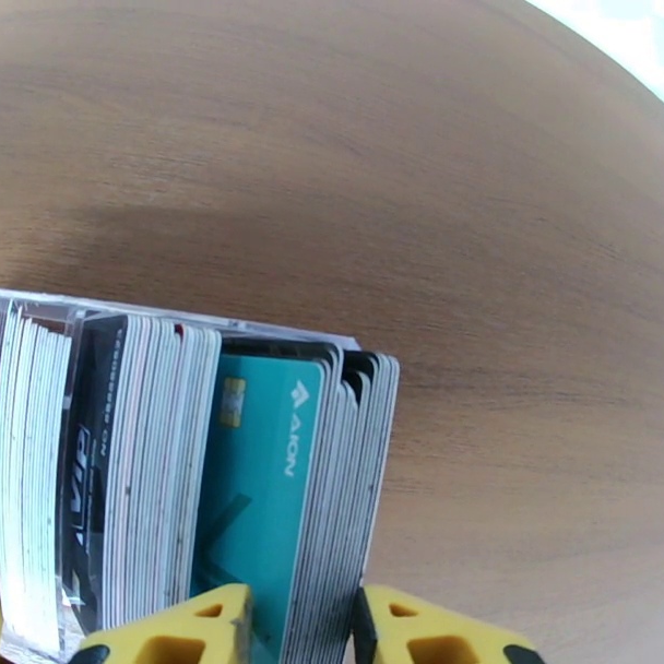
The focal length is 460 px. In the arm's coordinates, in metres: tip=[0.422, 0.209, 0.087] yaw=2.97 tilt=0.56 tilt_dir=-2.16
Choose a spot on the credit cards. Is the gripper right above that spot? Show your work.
Credit cards: pixel (259, 491)
Spot straight below the gripper: (333, 589)
Error right in the image ≈ -0.014 m
Error up in the image ≈ 0.022 m
Image right, in the arm's axes = (cos(yaw), sin(yaw)) = (cos(2.97), sin(2.97)) = (-0.985, 0.171)
Image up, in the arm's axes = (-sin(yaw), cos(yaw)) = (-0.171, -0.985)
Move = error right * image right + error up * image up = -0.014 * (-0.985, 0.171) + 0.022 * (-0.171, -0.985) = (0.010, -0.024) m
New position = tip + move = (0.422, 0.209) + (0.010, -0.024) = (0.432, 0.185) m
Length of the move = sqrt(0.010^2 + (-0.024)^2) = 0.026 m
Lined up (within 0.02 m)? 0.026 >= 0.02, so no
